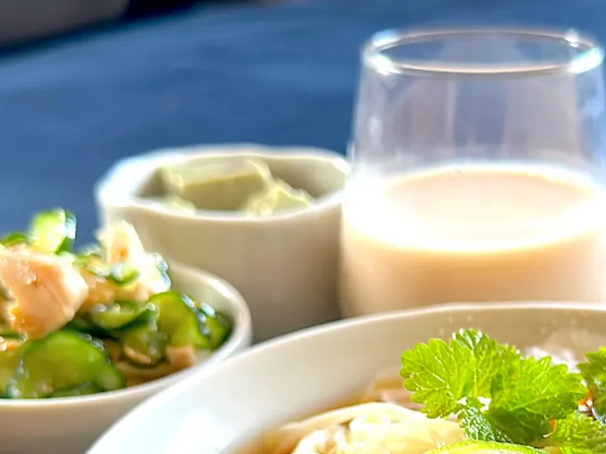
> Estimate the distance that separates the small side bowl near 240,239 and the milky beverage near 480,238.
Roughly 7.3 cm.
> Between the milky beverage and the green herb sprig near 558,398, which is at greater depth?
The milky beverage, I'd say.
> What's the camera's distance to the small side bowl near 240,239?
That's 48.3 cm.
> Is the drinking glass less than 27 cm out from the lens? Return a boolean.
False
> what is distance of the point at 426,164 to the camera
About 48.0 cm from the camera.
> Camera-to-point at 134,365 range?
Around 43.2 cm.
> What's the distance to the point at 557,394 from the camera position?
Approximately 38.4 cm.
> Report the depth value at the point at 61,406.
The point at 61,406 sits about 40.5 cm away.
